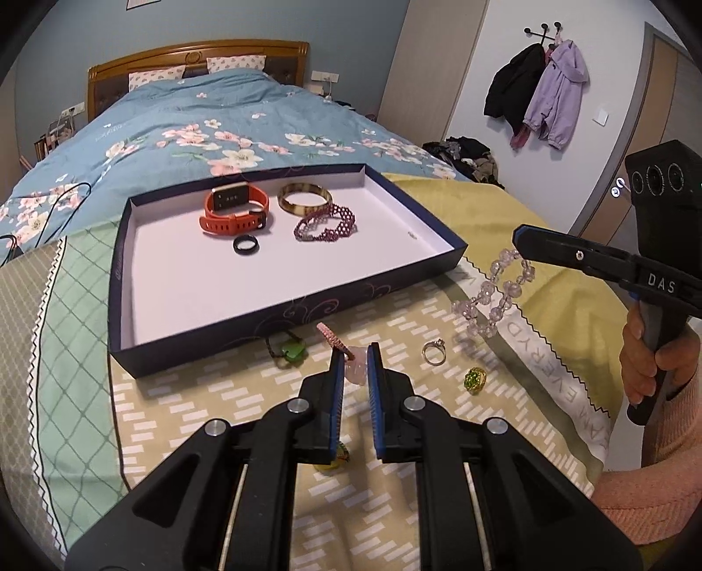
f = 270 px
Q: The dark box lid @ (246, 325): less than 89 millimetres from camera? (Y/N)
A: N
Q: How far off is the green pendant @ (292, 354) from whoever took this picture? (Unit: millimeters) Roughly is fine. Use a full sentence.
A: The green pendant @ (292, 354) lies at roughly 159 millimetres from the camera.
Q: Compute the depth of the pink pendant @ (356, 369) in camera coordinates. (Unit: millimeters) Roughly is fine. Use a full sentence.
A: The pink pendant @ (356, 369) appears at a camera distance of 132 millimetres.
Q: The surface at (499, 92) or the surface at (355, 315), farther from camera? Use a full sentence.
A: Measured from the camera, the farther of the surface at (499, 92) and the surface at (355, 315) is the surface at (499, 92).
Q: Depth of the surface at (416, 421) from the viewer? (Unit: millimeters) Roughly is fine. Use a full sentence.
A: The camera sees the surface at (416, 421) at a depth of 73 millimetres.
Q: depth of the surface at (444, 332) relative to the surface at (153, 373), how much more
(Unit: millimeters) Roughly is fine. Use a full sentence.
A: Depth-wise, the surface at (444, 332) exceeds the surface at (153, 373) by 80 millimetres.
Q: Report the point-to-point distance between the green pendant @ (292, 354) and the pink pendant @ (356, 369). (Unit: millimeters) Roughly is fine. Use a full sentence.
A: The actual distance between the green pendant @ (292, 354) and the pink pendant @ (356, 369) is close to 47 millimetres.
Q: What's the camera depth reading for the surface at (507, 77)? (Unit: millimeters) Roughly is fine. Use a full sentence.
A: The camera is separated from the surface at (507, 77) by 1086 millimetres.
